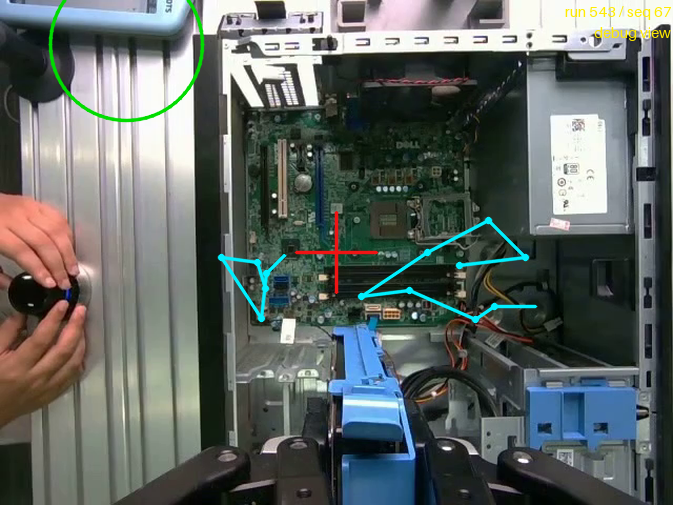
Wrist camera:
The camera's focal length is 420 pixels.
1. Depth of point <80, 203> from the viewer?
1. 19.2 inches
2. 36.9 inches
1
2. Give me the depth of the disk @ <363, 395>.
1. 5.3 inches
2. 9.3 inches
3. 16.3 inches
1
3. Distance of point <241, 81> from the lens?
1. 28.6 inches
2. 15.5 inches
2
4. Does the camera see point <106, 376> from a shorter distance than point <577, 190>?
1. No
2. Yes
1
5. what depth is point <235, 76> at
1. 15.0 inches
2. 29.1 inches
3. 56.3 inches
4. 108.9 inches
1
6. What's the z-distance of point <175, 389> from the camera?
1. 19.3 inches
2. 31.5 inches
1
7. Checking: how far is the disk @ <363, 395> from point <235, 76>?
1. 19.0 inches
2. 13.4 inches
2
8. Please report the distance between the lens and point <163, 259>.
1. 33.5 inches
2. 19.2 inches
2
